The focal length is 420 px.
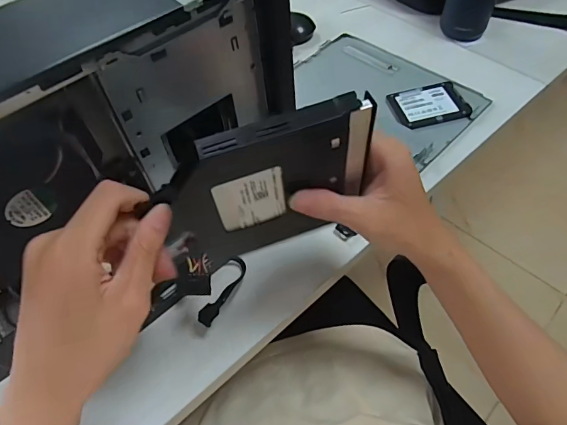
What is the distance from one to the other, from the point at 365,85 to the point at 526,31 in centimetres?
28.1

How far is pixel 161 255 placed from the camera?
0.281 m

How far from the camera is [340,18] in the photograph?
732mm

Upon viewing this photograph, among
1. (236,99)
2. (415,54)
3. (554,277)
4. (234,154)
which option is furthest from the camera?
(554,277)

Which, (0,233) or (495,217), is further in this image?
(495,217)

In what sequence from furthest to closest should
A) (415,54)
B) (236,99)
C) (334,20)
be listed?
(334,20), (415,54), (236,99)

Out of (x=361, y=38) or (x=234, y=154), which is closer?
(x=234, y=154)

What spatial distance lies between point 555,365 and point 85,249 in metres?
0.364

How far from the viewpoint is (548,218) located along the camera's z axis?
4.303 feet

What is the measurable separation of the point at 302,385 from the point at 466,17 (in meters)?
0.580

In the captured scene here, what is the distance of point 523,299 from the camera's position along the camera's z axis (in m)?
1.232

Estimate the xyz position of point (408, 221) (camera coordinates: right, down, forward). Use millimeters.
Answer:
(92, 6, 313)

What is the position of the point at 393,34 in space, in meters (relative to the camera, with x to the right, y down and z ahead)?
(0.186, -0.304, 0.691)

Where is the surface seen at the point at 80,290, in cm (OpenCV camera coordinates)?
(-10.9, 4.1, 22.8)

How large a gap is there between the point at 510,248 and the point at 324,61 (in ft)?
3.400

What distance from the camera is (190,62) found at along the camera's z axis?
0.339 meters

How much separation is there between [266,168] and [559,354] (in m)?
0.291

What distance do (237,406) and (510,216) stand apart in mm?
1220

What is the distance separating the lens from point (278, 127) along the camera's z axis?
9.38 inches

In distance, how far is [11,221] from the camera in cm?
27.5

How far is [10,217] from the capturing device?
0.895 ft

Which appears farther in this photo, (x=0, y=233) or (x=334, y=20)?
(x=334, y=20)

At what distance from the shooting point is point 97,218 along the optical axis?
236 millimetres
